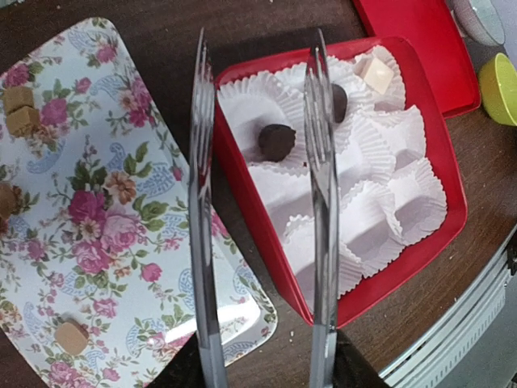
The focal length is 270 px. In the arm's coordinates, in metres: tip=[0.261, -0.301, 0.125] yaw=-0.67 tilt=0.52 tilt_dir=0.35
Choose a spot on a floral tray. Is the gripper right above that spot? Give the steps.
Floral tray: pixel (105, 242)
Spot straight below the gripper: (224, 273)
Error right in the picture ≈ -0.090 m
Error up in the picture ≈ 0.023 m
Picture right, in the arm's axes = (cos(yaw), sin(yaw)) = (cos(-0.67), sin(-0.67)) = (0.784, -0.621)
Picture up, in the arm's axes = (-sin(yaw), cos(yaw)) = (0.621, 0.784)
Move = error right * picture right + error up * picture up = -0.090 * (0.784, -0.621) + 0.023 * (0.621, 0.784) = (-0.056, 0.074) m
Goal = tip + move = (0.261, -0.301) + (-0.056, 0.074) = (0.205, -0.227) m
Length of the move = sqrt((-0.056)^2 + 0.074^2) = 0.093 m
Lined up (within 0.02 m)? 0.093 >= 0.02, so no
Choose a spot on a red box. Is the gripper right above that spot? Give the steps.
Red box: pixel (404, 263)
Spot straight below the gripper: (224, 273)
Error right in the picture ≈ 0.146 m
Error up in the picture ≈ 0.002 m
Picture right, in the arm's axes = (cos(yaw), sin(yaw)) = (cos(-0.67), sin(-0.67)) = (0.784, -0.621)
Picture up, in the arm's axes = (-sin(yaw), cos(yaw)) = (0.621, 0.784)
Move = error right * picture right + error up * picture up = 0.146 * (0.784, -0.621) + 0.002 * (0.621, 0.784) = (0.116, -0.089) m
Goal = tip + move = (0.261, -0.301) + (0.116, -0.089) = (0.377, -0.390) m
Length of the move = sqrt(0.116^2 + (-0.089)^2) = 0.146 m
Lined up (within 0.02 m)? 0.146 >= 0.02, so no
